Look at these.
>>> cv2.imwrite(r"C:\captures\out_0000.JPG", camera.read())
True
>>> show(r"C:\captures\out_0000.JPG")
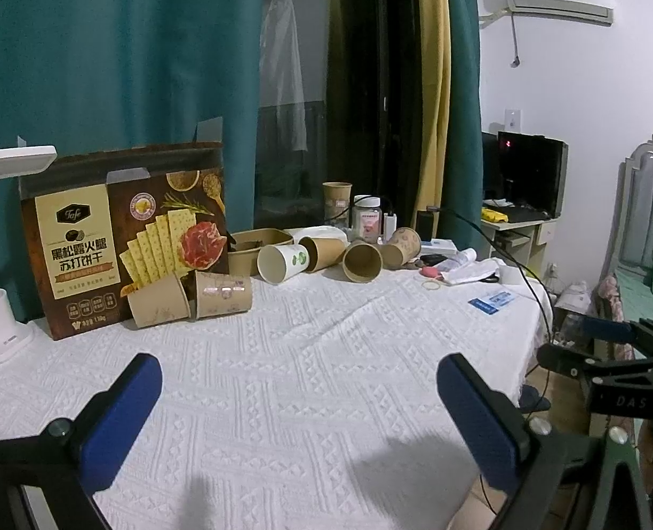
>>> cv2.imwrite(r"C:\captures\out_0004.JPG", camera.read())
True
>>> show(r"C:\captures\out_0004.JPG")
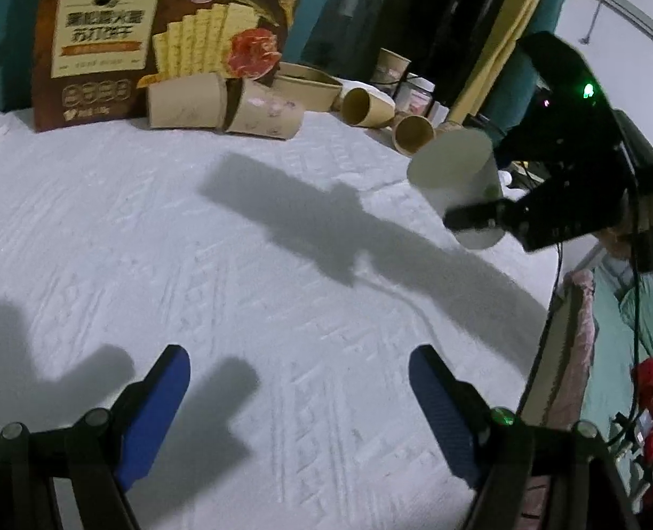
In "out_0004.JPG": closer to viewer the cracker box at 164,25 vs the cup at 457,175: The cup.
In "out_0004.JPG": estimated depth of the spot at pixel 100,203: 20.9 cm.
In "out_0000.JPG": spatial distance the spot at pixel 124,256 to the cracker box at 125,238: 2.7 cm.
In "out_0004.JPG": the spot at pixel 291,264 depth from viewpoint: 24.5 cm.
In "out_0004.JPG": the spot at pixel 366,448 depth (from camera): 16.2 cm.
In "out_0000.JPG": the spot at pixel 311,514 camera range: 20.2 cm.
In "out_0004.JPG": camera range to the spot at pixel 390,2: 99.9 cm.
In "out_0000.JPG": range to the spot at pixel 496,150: 163.7 cm.
